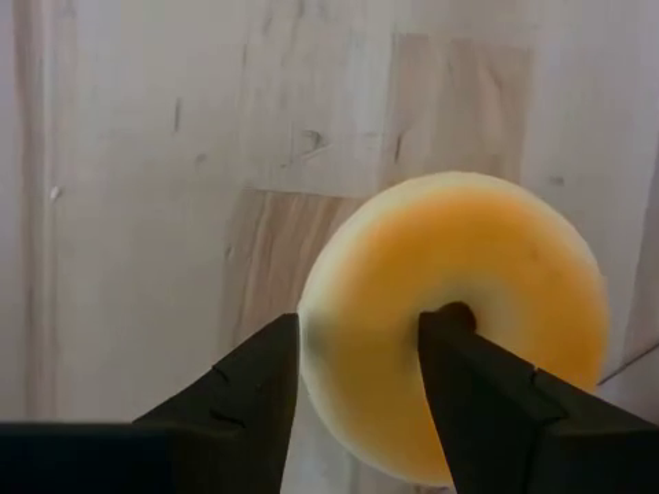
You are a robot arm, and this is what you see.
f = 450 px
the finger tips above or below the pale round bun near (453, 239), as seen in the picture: Below
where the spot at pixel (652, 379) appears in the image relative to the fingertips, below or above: Below
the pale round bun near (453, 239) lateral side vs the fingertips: Right
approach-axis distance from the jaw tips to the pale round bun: 8 millimeters
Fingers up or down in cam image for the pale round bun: Up
